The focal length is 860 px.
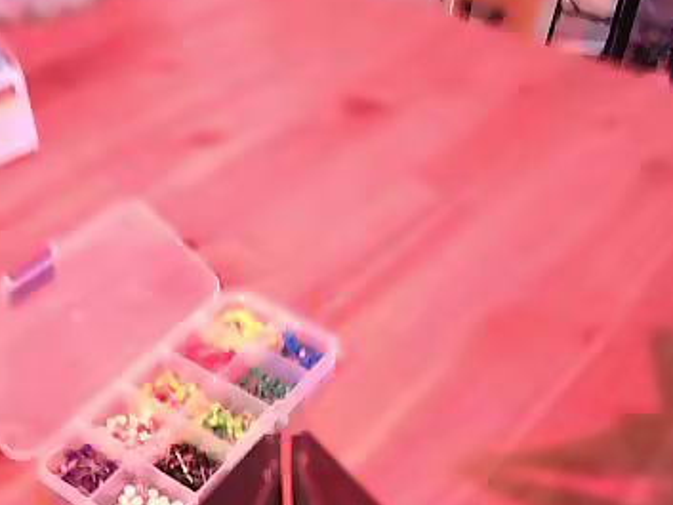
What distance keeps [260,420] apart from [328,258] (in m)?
0.125

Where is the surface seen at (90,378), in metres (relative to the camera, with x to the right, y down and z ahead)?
(-0.109, 0.056, 0.375)

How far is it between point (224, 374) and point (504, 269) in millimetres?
159

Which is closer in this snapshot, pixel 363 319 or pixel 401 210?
pixel 363 319

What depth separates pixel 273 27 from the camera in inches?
25.54

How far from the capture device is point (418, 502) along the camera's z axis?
0.336m

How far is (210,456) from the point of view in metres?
0.335

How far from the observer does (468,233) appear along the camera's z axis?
1.533 feet

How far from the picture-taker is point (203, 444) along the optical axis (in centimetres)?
33.9

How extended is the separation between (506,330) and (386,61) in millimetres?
266

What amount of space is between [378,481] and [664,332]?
16.2 cm

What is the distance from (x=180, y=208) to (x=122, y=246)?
0.067m

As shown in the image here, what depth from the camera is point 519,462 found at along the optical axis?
0.354 meters

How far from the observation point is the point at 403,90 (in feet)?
1.908

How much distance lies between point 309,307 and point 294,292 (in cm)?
1.3

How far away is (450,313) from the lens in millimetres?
418

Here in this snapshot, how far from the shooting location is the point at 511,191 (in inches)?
19.55

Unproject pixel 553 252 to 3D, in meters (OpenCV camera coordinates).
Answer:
(0.111, 0.000, 0.457)

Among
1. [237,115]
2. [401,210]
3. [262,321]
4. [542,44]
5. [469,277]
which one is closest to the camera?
[262,321]

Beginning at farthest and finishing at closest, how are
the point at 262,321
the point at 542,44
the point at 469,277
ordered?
the point at 542,44 → the point at 469,277 → the point at 262,321

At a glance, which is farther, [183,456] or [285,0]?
[285,0]

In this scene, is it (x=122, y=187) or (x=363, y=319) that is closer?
(x=363, y=319)

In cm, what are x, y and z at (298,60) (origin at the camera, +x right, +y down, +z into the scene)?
(-2.7, -13.6, 61.2)
